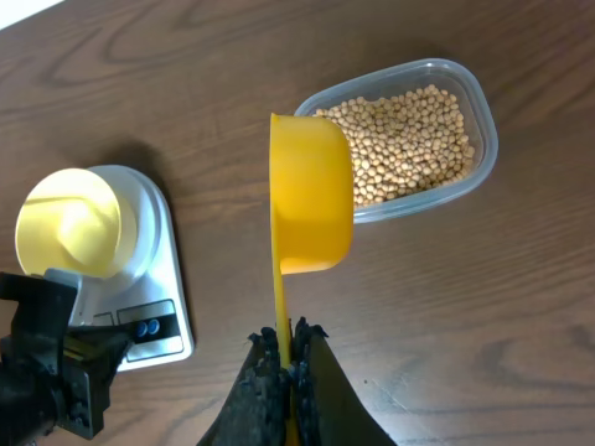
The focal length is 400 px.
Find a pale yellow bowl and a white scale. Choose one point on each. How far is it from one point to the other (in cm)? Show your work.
Pale yellow bowl: pixel (76, 221), depth ≈ 42.3 cm
White scale: pixel (136, 296), depth ≈ 41.8 cm
Gap in the image plane ≈ 10.3 cm
Depth gap = 42.3 - 41.8 = 0.5 cm
Distance = sqrt(gap in the image plane^2 + depth gap^2) = sqrt(10.3^2 + 0.5^2) = 10.3 cm
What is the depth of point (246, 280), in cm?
41.5
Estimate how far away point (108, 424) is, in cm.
42.9
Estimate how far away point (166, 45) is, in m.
0.484
